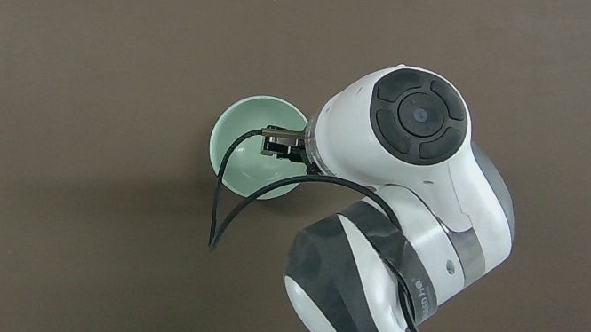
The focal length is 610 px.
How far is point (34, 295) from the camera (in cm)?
82.1
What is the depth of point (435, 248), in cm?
43.0
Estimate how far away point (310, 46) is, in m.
0.869
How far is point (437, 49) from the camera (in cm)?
86.7
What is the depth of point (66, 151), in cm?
84.9
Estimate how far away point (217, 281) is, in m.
0.830
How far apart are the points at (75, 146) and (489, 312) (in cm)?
61.0
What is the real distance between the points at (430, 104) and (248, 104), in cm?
41.7
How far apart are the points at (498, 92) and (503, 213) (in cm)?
44.1
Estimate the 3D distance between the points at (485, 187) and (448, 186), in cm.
3.9
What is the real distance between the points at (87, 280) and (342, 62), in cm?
46.2
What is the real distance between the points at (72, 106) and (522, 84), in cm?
63.1
